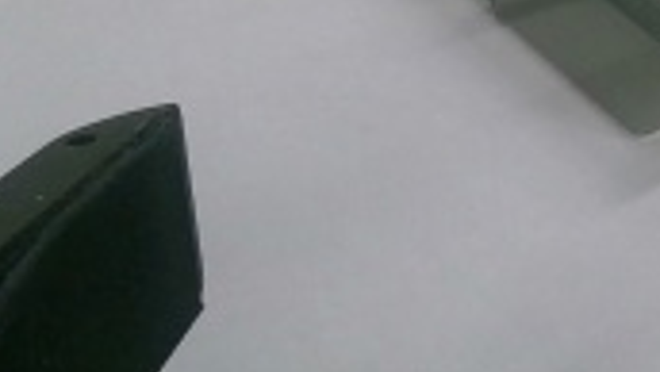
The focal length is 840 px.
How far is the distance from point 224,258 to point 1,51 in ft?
0.266

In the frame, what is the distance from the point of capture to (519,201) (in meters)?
0.187

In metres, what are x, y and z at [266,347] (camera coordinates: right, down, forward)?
(-0.011, 0.029, 0.162)

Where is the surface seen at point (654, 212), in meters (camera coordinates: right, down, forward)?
(0.075, 0.007, 0.185)

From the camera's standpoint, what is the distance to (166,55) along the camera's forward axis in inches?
8.44

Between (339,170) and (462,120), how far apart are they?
0.034 m

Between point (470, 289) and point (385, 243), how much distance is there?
2.0 centimetres

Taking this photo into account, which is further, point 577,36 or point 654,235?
point 577,36

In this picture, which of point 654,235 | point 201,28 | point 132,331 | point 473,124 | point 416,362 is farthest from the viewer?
point 201,28

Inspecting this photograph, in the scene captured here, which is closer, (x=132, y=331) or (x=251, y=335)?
(x=132, y=331)

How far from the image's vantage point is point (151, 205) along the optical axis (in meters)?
0.087

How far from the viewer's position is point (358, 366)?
16.0 cm

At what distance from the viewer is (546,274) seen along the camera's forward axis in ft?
0.569

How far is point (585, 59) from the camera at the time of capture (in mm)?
205

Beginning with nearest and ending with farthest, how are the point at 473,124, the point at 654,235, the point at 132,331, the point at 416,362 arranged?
the point at 132,331
the point at 416,362
the point at 654,235
the point at 473,124

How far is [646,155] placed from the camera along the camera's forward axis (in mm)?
196

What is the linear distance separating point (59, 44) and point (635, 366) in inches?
6.00

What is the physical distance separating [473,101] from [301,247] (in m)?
0.061

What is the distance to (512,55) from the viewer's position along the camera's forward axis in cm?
21.9

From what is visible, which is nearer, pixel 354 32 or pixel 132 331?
pixel 132 331

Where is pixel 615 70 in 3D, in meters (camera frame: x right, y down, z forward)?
(0.070, -0.028, 0.196)

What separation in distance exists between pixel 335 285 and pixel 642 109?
0.087 m

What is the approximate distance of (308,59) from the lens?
0.708ft
